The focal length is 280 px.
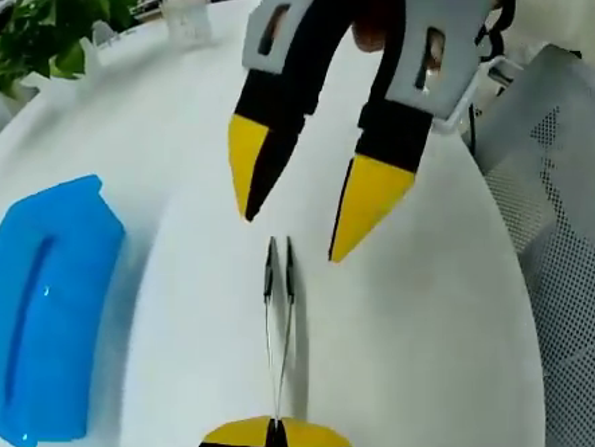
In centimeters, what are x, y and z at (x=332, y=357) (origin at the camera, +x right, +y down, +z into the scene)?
(1.8, 6.6, 12.9)

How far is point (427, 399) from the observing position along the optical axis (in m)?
0.112

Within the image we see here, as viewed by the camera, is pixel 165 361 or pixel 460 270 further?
pixel 460 270

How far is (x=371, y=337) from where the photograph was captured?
0.134 m

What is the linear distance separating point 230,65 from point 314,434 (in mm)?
428

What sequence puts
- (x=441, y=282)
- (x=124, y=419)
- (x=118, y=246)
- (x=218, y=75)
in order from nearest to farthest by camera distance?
(x=124, y=419), (x=441, y=282), (x=118, y=246), (x=218, y=75)

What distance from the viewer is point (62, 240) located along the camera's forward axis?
0.182 meters

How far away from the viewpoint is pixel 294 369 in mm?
126

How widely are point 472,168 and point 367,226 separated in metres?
0.179

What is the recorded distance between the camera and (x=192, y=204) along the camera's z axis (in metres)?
0.194

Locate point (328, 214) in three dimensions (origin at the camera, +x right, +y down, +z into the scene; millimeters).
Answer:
(20, -6, 183)

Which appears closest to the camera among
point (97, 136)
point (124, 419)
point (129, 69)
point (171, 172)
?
point (124, 419)

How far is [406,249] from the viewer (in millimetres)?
165

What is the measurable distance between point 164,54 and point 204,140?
0.404 m

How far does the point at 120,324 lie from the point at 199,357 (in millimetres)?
59

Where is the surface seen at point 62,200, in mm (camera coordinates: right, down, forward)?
(-169, -27, 156)

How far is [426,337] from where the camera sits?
132mm

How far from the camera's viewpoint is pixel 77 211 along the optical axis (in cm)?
16.5

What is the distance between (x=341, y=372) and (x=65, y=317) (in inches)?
5.97

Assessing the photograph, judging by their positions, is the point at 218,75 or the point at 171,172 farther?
the point at 218,75

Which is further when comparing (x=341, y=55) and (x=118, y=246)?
(x=341, y=55)

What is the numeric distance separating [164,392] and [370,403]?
107 millimetres

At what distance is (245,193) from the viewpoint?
0.123 meters
